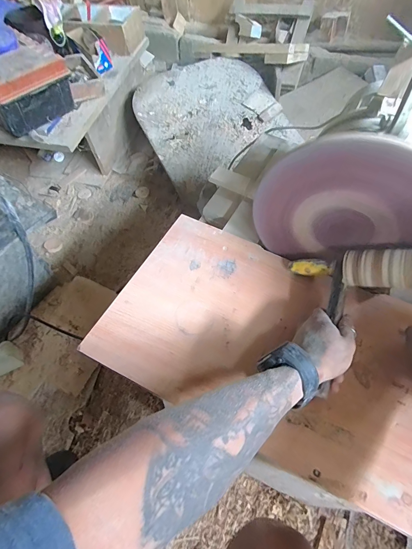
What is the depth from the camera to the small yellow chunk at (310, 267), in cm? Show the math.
Opposite edges: (288, 267), (332, 267)
True size parallel to the image plane ≈ 6.9 cm
Apparent size = 332 - 288 = 44 px
Focal length ≈ 300 px
Distance from the camera = focal length · true size / apparent size = 300 · 6.9 / 44 = 47.0 cm
